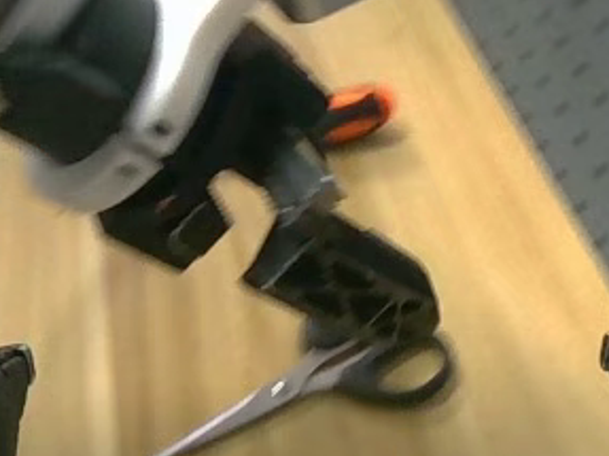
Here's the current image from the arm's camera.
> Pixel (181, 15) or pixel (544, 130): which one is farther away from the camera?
pixel (544, 130)
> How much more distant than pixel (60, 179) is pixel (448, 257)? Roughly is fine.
about 19 centimeters
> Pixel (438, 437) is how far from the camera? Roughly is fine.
about 32 centimeters
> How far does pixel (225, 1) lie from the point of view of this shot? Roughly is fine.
about 18 centimeters
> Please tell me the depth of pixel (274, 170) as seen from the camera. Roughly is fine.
about 22 centimeters
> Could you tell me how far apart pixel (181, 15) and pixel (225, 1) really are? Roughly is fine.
about 1 centimeter
